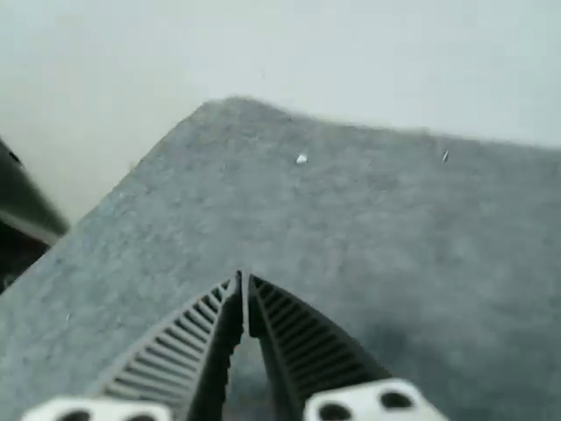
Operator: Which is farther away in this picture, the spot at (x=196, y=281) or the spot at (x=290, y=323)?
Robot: spot at (x=196, y=281)
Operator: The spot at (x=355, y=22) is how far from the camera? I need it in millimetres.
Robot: 226
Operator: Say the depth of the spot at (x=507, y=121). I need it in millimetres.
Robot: 232
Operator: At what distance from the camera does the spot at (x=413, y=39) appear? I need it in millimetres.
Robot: 221
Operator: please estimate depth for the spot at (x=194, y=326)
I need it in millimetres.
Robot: 97
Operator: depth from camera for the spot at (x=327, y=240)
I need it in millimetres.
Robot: 222
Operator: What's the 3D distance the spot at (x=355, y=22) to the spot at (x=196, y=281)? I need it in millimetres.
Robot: 172
